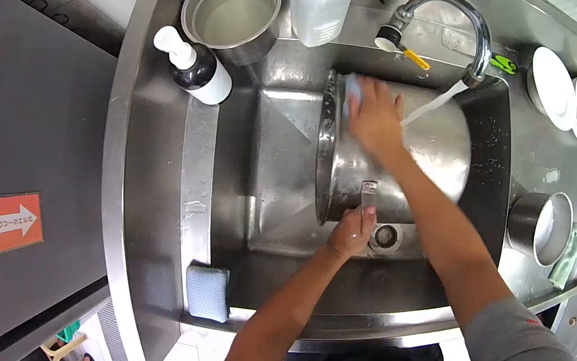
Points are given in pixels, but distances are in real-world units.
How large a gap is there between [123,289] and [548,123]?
2.996ft

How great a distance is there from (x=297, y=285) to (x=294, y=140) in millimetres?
499

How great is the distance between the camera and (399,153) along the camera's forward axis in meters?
0.400

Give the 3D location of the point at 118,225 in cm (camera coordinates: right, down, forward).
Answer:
(-21.5, 5.8, 28.8)

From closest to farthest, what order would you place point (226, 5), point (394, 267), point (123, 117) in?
1. point (123, 117)
2. point (226, 5)
3. point (394, 267)

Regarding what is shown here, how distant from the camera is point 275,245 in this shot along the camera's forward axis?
0.817 m

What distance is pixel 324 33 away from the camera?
0.393m

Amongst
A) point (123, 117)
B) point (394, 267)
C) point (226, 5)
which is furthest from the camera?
point (394, 267)

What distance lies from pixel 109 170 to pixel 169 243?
199 mm

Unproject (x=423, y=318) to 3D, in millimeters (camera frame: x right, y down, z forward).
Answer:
(597, 637, 1000)

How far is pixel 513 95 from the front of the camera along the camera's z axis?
0.420 metres

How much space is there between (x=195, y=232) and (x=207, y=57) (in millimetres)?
300

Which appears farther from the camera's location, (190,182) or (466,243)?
(190,182)

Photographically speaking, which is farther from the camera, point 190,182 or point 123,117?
point 190,182

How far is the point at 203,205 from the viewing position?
464 millimetres

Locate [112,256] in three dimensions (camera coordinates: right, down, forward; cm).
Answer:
(-23.3, 10.2, 29.0)

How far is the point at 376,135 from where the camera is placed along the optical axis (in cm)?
41.3

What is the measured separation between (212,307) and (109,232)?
0.798 feet

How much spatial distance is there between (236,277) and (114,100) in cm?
63.3

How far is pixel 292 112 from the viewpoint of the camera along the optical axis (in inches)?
31.75

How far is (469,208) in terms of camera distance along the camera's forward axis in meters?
0.599

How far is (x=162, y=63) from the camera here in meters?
0.339
